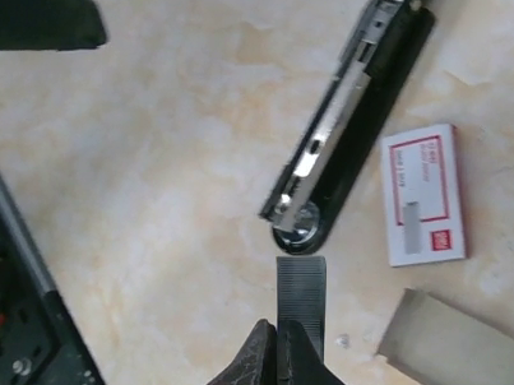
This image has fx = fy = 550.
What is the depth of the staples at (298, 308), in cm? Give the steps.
Real size: about 1.3 cm
Edges: (277, 308), (325, 308)
Size in pixels = 325 - 277 = 48 px
Depth = focal length * real size / size in pixels = 550 * 1.3 / 48 = 14.9 cm
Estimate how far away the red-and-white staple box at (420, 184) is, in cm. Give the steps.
Real size: about 6.8 cm
Edges: (415, 129), (428, 262)
Size in pixels = sqrt((428 - 415)^2 + (262 - 129)^2) = 134 px
Depth = focal length * real size / size in pixels = 550 * 6.8 / 134 = 27.9 cm
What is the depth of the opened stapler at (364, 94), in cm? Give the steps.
Real size: about 3.6 cm
Edges: (334, 79), (392, 109)
Size in pixels = sqrt((392 - 334)^2 + (109 - 79)^2) = 65 px
Depth = focal length * real size / size in pixels = 550 * 3.6 / 65 = 30.5 cm
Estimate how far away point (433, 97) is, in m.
0.293
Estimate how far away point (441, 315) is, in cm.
27.3
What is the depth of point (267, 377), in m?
0.104
